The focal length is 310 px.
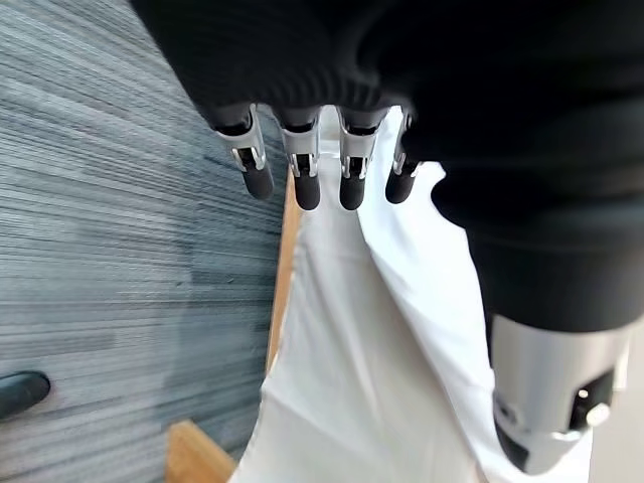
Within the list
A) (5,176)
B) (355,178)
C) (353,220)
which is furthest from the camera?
(5,176)

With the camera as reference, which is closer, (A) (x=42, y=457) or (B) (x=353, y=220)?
(B) (x=353, y=220)

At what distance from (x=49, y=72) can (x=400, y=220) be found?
507 mm

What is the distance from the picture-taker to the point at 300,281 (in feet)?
1.370

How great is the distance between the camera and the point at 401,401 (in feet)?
1.101

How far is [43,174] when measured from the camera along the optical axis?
43.6 cm

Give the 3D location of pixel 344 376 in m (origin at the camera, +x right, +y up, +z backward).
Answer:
(0.018, -0.140, -0.375)

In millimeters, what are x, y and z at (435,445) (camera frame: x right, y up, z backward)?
(107, -188, -319)

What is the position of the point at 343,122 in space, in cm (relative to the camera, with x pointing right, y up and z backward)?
(0.6, 5.7, -13.0)

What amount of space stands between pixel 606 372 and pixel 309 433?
39.9cm

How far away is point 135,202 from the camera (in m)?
0.518

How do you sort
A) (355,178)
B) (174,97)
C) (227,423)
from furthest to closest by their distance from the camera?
(227,423) > (174,97) > (355,178)

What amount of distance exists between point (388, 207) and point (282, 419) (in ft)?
1.020

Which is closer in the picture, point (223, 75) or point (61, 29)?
point (223, 75)

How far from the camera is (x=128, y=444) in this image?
57.9 cm

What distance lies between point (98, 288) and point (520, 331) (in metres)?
0.603

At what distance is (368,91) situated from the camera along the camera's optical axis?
0.223 feet

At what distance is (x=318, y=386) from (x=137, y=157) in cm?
45.3

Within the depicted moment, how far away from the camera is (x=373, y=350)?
0.352m

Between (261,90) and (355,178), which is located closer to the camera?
(261,90)

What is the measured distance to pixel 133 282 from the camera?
53.8 centimetres

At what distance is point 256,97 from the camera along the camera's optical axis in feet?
0.252

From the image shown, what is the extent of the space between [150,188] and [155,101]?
5.49 inches
